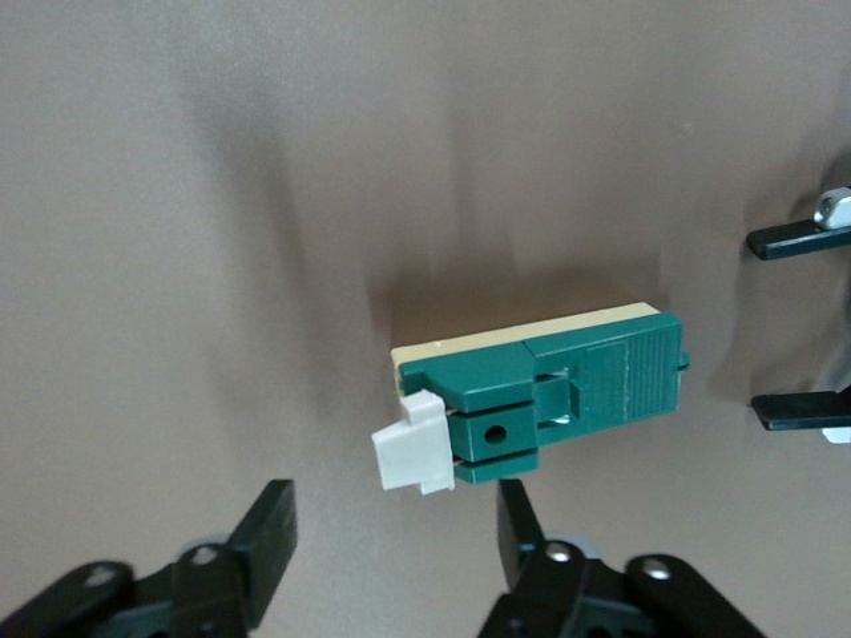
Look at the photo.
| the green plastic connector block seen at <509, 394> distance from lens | 19 centimeters. |
